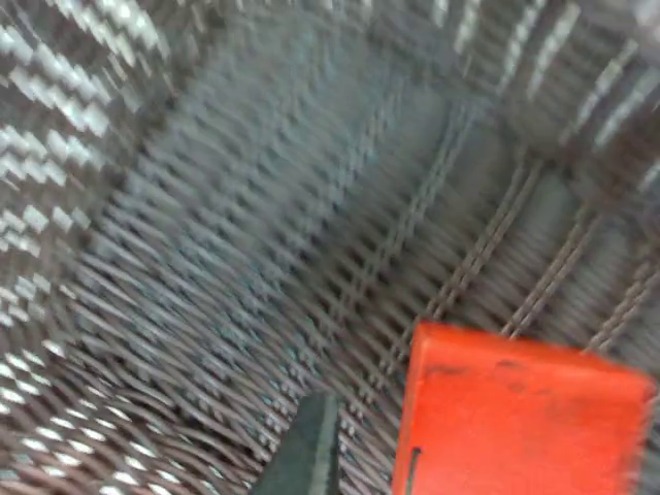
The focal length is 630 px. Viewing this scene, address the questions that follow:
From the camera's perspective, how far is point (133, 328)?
0.653 ft

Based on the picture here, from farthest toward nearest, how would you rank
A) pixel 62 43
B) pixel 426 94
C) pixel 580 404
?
pixel 426 94 > pixel 62 43 > pixel 580 404

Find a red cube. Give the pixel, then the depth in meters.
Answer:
[517,417], 0.141 meters

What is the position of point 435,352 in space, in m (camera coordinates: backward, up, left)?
(-0.143, -0.020, -0.024)

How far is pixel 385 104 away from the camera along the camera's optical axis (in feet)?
0.62

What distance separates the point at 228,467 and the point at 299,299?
0.06 m

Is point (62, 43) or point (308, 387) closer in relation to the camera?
point (62, 43)

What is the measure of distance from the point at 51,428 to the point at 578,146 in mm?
164

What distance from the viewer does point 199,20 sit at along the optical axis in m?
0.19

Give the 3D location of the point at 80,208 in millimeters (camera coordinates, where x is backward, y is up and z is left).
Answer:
(-193, 17, 75)

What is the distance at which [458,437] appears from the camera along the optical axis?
142 millimetres

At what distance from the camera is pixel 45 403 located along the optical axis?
7.18 inches

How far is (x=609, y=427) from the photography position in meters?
0.14

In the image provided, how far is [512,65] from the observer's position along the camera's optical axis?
0.17 m

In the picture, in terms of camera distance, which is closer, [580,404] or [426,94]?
[580,404]

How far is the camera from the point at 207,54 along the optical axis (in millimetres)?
191

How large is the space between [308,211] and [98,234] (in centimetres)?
6.6

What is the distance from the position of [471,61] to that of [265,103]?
62 mm
